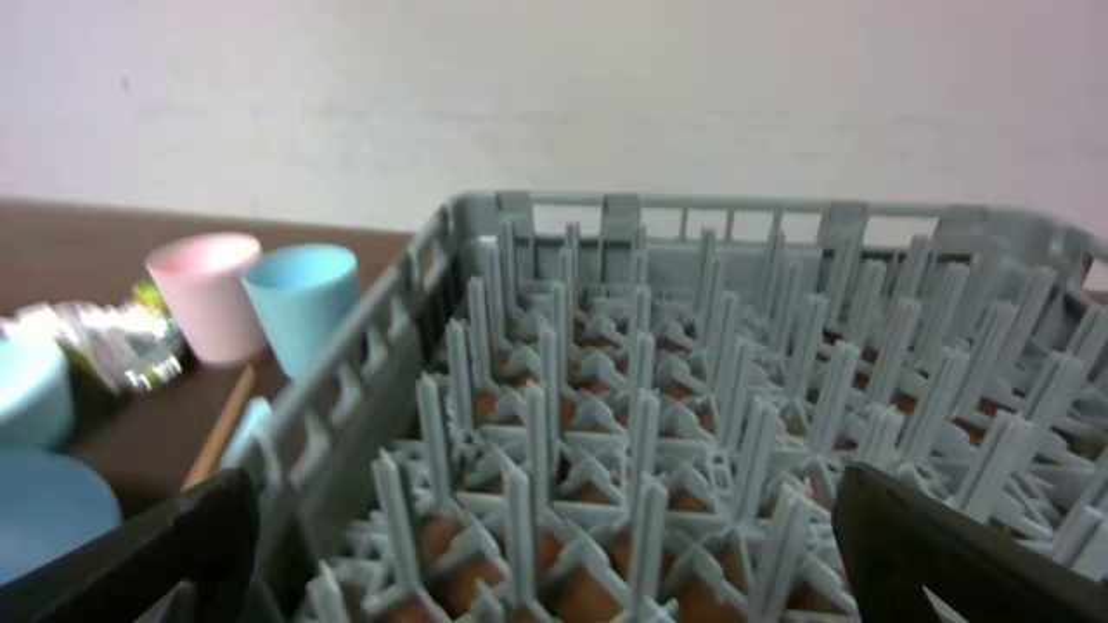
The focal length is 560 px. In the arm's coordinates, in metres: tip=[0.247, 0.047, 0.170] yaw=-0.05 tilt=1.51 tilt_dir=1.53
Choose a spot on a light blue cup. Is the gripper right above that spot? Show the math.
Light blue cup: pixel (298, 319)
Where the gripper would land: below the picture
Offset right in the picture ≈ -0.175 m
Offset up in the picture ≈ 0.261 m
Picture right, in the arm's axes = (cos(yaw), sin(yaw)) = (cos(-0.05), sin(-0.05)) = (0.999, -0.050)
Picture up, in the arm's axes = (-sin(yaw), cos(yaw)) = (0.050, 0.999)
Move = offset right × picture right + offset up × picture up = -0.175 × (0.999, -0.050) + 0.261 × (0.050, 0.999) = (-0.162, 0.269) m
New position = tip + move = (0.247, 0.047) + (-0.162, 0.269) = (0.085, 0.316) m
Distance to move = √((-0.162)² + 0.269²) = 0.314 m
Lined up (within 0.02 m)? 0.314 ≥ 0.02, so no
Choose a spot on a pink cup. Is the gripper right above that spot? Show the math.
Pink cup: pixel (220, 338)
Where the gripper would land: below the picture
Offset right in the picture ≈ -0.252 m
Offset up in the picture ≈ 0.286 m
Picture right, in the arm's axes = (cos(yaw), sin(yaw)) = (cos(-0.05), sin(-0.05)) = (0.999, -0.050)
Picture up, in the arm's axes = (-sin(yaw), cos(yaw)) = (0.050, 0.999)
Move = offset right × picture right + offset up × picture up = -0.252 × (0.999, -0.050) + 0.286 × (0.050, 0.999) = (-0.237, 0.298) m
New position = tip + move = (0.247, 0.047) + (-0.237, 0.298) = (0.010, 0.345) m
Distance to move = √((-0.237)² + 0.298²) = 0.381 m
Lined up (within 0.02 m)? 0.381 ≥ 0.02, so no
